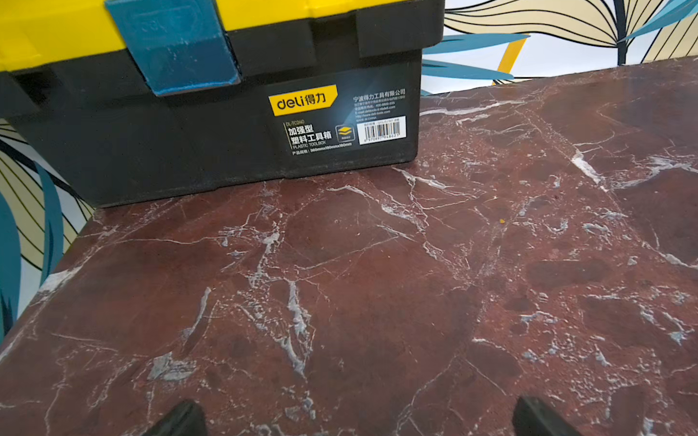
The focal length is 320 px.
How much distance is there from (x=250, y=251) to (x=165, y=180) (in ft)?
0.38

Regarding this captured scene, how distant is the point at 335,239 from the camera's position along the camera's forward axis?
25.9 centimetres

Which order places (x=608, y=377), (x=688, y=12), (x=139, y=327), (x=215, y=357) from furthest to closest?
(x=688, y=12), (x=139, y=327), (x=215, y=357), (x=608, y=377)

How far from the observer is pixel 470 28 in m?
0.38

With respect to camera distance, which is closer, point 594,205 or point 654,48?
point 594,205

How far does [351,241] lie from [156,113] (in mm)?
180

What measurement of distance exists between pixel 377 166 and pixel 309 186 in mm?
67

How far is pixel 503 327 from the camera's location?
0.19 m

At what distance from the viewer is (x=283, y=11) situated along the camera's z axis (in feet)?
0.69

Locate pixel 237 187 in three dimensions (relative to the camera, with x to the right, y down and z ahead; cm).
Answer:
(-10.9, -2.8, 32.4)

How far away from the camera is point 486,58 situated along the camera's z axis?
40.3cm

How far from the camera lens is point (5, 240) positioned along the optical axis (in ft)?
1.03

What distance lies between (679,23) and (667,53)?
0.106 ft

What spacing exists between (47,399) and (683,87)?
0.60 meters

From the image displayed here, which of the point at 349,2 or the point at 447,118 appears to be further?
the point at 447,118

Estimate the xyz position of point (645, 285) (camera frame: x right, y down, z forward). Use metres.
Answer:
(0.185, 0.039, 0.195)

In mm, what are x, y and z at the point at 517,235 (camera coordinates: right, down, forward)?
(125, 12, 235)

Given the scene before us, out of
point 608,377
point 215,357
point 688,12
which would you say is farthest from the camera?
point 688,12

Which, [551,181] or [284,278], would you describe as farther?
[551,181]

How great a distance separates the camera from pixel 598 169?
0.27 m

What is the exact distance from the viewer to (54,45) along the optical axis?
0.718ft

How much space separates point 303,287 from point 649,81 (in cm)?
42.0

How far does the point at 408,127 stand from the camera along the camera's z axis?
281mm
